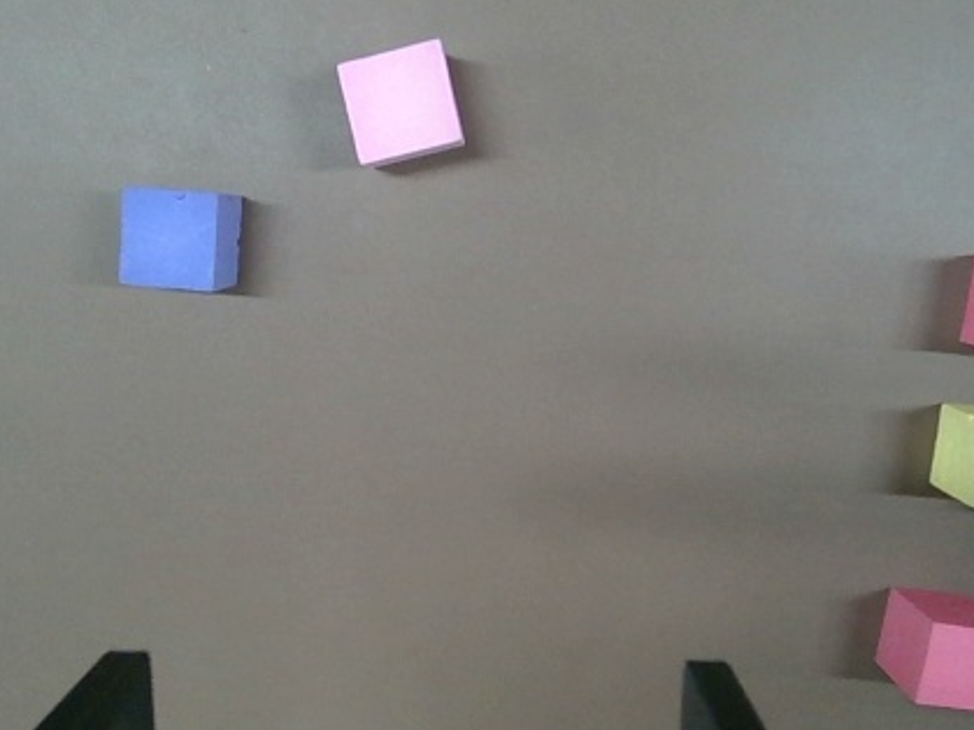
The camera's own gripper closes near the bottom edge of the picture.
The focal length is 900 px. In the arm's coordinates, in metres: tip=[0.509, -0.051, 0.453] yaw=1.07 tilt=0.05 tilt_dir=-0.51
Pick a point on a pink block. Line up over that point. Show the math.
Pink block: at (398, 91)
Going straight down, the gripper lands at: (460, 365)
Gap right in the picture ~ -0.031 m
Gap up in the picture ~ 0.173 m
Picture right, in the arm's axes = (cos(yaw), sin(yaw)) = (cos(1.07), sin(1.07)) = (0.480, 0.877)
Picture up, in the arm's axes = (-sin(yaw), cos(yaw)) = (-0.877, 0.480)
Move = gap right * picture right + gap up * picture up = -0.031 * (0.480, 0.877) + 0.173 * (-0.877, 0.480) = (-0.167, 0.056) m
New position = tip + move = (0.509, -0.051) + (-0.167, 0.056) = (0.342, 0.005) m
Length of the move = sqrt((-0.167)**2 + 0.056**2) = 0.176 m
Lined up before moving (within 0.02 m)? 0.176 >= 0.02, so no
